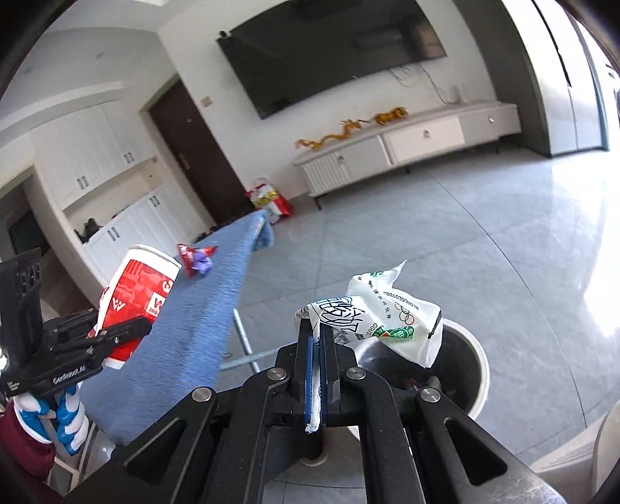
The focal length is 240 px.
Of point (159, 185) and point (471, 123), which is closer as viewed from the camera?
point (471, 123)

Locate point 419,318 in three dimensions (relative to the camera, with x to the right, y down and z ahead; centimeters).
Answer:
(5.3, 2.7, 11.0)

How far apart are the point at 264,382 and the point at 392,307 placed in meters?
0.070

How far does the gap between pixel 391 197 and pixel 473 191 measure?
0.520 meters

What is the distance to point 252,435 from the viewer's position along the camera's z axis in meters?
0.050

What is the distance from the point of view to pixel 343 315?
115 mm

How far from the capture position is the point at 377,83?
1.346 metres

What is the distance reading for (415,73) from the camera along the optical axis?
1241 mm

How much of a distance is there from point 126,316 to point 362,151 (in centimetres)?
158.6

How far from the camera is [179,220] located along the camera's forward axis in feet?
8.435

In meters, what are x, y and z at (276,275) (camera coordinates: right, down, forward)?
(-0.206, 0.060, 1.287)

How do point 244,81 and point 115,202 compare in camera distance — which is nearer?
point 244,81

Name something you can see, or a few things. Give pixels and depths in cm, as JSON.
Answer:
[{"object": "bin", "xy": [481, 372], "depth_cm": 25.8}, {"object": "white plastic wrapper", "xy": [388, 314], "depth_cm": 11.3}]

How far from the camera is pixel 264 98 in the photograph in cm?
145.4

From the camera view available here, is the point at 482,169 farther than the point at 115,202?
No

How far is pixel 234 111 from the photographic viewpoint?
1591 mm

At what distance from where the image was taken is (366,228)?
124.3cm

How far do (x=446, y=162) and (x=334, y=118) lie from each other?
90.1cm
